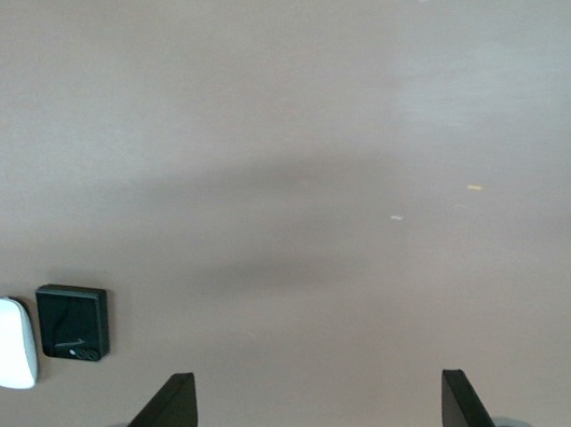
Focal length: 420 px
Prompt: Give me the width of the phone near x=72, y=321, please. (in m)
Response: 0.081 m.

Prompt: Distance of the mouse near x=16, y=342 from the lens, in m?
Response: 0.485 m.

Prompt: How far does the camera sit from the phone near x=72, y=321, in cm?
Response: 47.4 cm.

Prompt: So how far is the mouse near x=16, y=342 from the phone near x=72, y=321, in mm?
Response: 79 mm.

